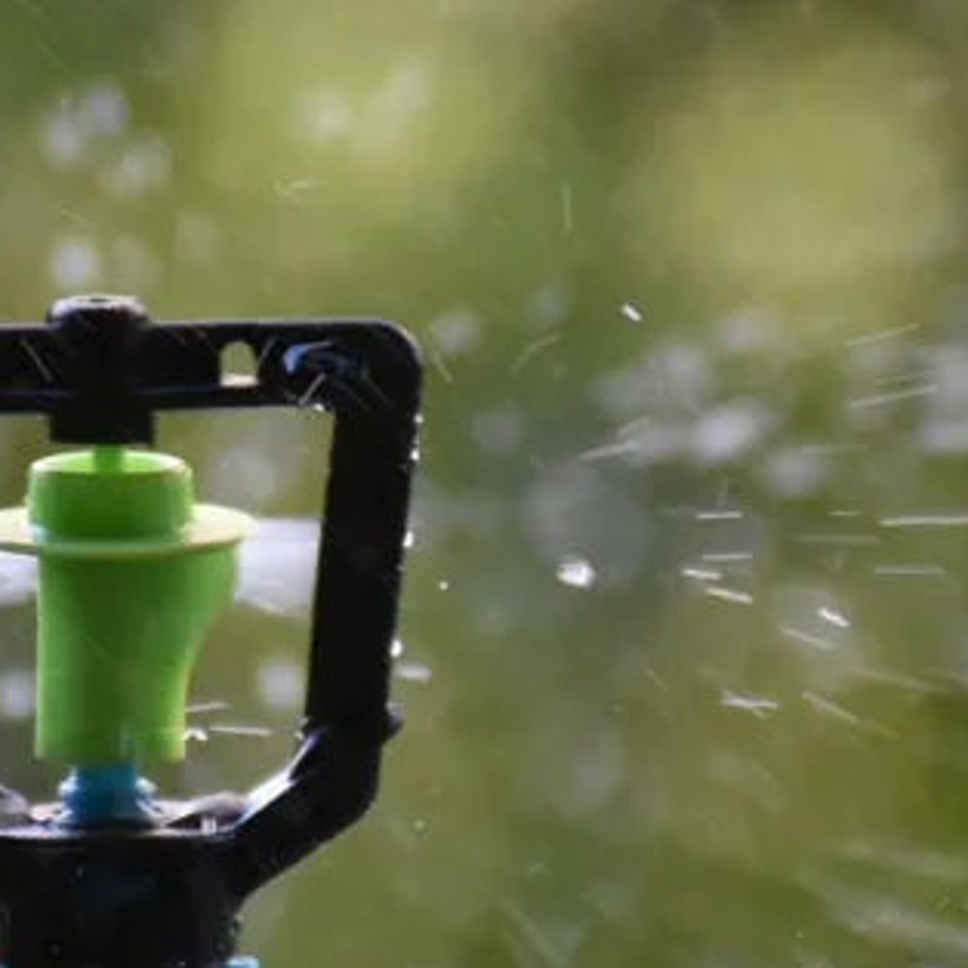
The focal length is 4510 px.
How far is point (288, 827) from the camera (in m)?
0.31
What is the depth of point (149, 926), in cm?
31.4
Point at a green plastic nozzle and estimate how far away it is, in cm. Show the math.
Position in the image: (118, 599)
Opposite edges: (115, 766), (118, 448)
Span in pixels = sqrt((118 - 115)^2 + (766 - 448)^2) = 318 px
True span ≈ 2.2 cm
Distance from the camera = focal length * true span / span in pixels = 4510 * 2.2 / 318 = 31.2 cm
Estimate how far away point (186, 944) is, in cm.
31.4
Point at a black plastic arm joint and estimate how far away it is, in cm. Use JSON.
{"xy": [100, 402], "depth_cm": 31.0}
